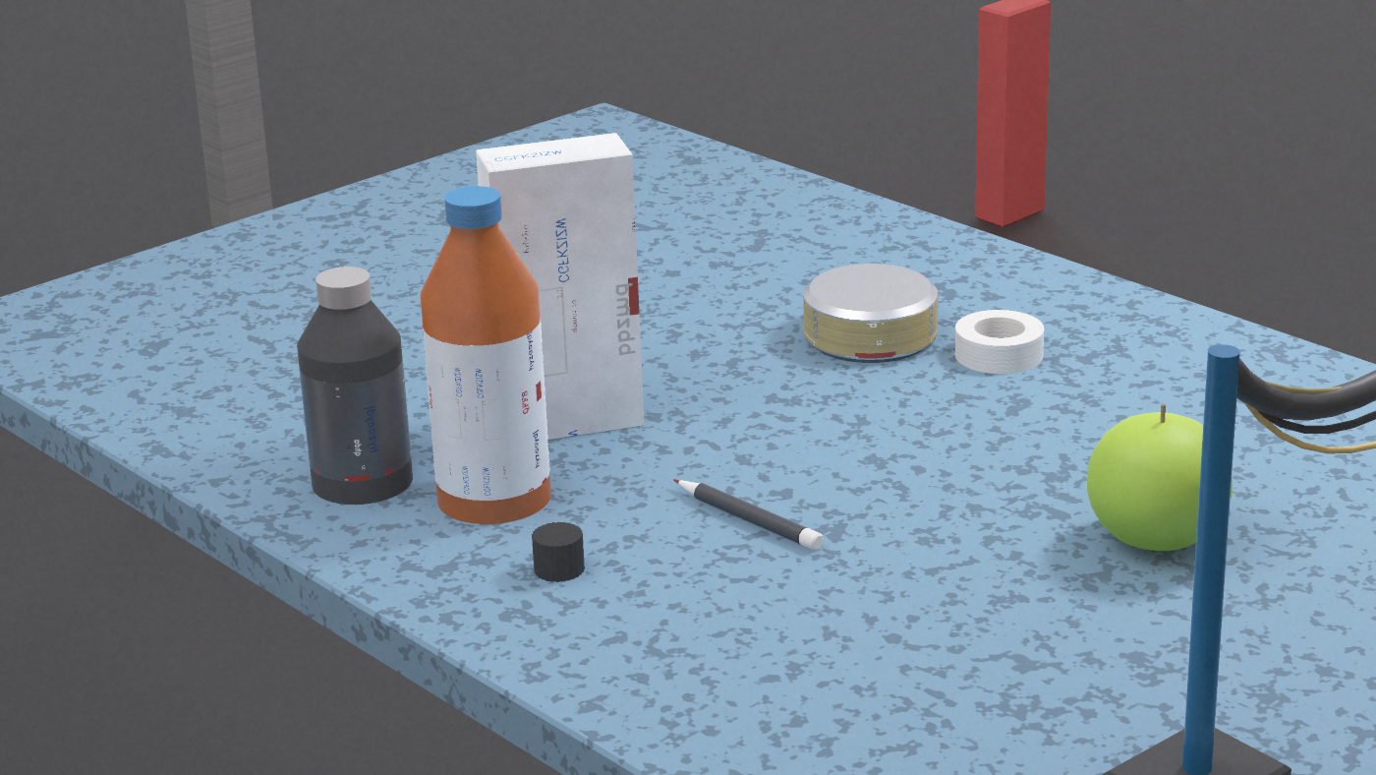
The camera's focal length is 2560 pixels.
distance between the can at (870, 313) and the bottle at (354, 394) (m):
0.34
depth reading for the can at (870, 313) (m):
1.58
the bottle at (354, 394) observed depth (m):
1.42
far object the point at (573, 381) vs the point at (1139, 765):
point at (573, 381)
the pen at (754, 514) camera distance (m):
1.41
